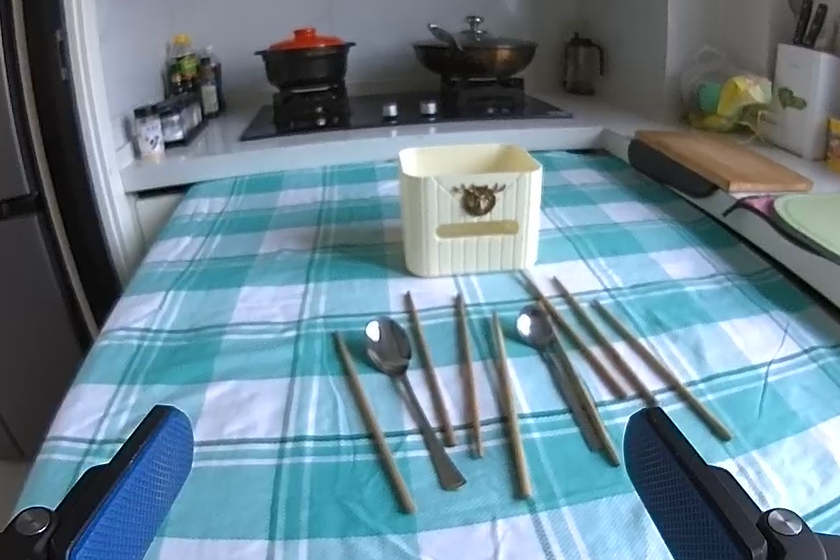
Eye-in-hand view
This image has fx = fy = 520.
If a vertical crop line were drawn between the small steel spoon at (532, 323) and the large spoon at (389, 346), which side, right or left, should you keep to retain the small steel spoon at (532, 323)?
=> right
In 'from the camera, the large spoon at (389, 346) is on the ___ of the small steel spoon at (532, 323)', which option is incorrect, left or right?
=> right
